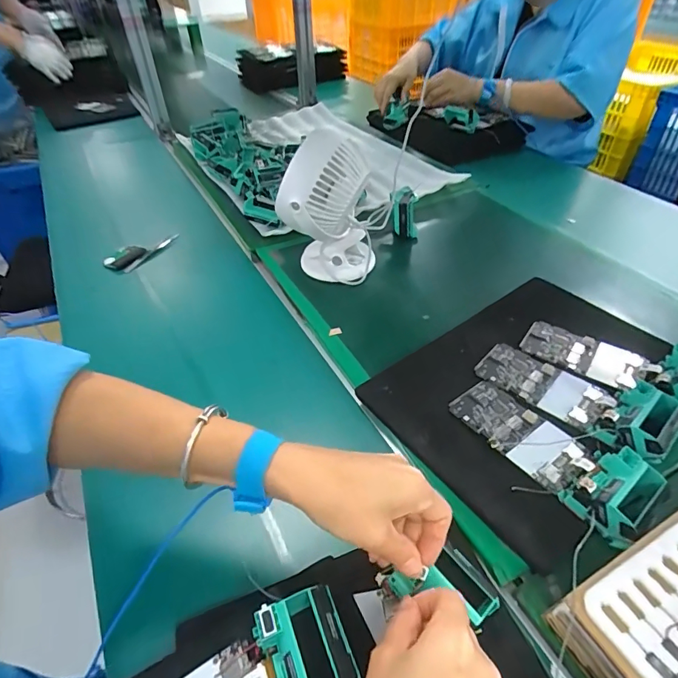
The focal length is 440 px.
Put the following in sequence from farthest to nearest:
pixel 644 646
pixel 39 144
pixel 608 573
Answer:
pixel 39 144 → pixel 608 573 → pixel 644 646

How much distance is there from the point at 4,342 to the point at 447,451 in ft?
1.260

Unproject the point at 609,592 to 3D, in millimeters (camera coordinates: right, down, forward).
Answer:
(184, 172, 297)

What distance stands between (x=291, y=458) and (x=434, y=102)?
0.955 meters

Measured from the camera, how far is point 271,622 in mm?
297

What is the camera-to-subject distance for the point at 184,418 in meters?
0.302

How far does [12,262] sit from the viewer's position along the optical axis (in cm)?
185.7

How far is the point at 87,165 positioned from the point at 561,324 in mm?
1268

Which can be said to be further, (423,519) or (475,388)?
(475,388)

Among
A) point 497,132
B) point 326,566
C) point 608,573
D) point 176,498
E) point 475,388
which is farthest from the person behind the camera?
point 497,132

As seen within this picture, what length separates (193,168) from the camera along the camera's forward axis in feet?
3.364

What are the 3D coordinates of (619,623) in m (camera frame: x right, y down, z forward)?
(0.183, 0.186, 0.286)

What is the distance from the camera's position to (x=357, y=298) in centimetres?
65.7

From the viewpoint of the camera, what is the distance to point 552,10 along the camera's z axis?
0.960 meters

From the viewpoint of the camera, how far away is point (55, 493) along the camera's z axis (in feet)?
3.953

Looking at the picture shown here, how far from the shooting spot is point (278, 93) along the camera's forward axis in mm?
1375

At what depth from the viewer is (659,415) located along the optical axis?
434 mm

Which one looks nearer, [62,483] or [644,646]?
[644,646]

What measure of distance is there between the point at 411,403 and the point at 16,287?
7.116ft

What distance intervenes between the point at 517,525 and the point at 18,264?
2.162 m

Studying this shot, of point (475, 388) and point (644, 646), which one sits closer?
point (644, 646)

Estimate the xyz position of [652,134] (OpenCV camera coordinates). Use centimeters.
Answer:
(90.8, -59.1, 126.8)

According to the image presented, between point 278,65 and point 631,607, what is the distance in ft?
4.540
